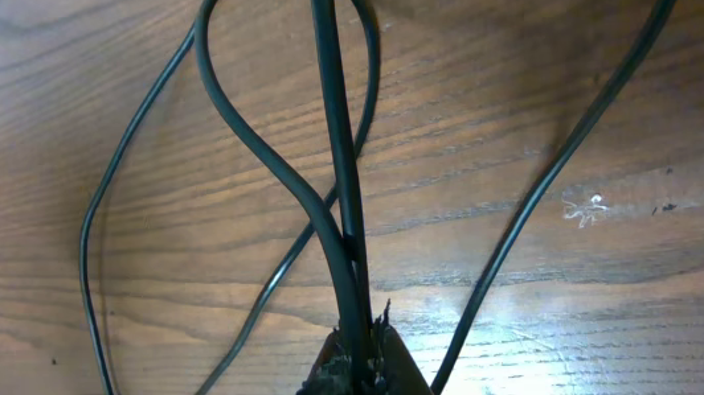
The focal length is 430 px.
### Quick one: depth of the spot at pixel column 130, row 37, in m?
roughly 0.250 m

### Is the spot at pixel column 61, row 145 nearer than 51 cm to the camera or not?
yes

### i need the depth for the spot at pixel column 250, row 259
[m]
roughly 0.227 m

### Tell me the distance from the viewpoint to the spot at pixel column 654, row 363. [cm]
roughly 15.3 cm

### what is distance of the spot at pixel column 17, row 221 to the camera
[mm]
roughly 320 mm

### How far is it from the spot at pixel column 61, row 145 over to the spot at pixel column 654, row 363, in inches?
roughly 13.7 in

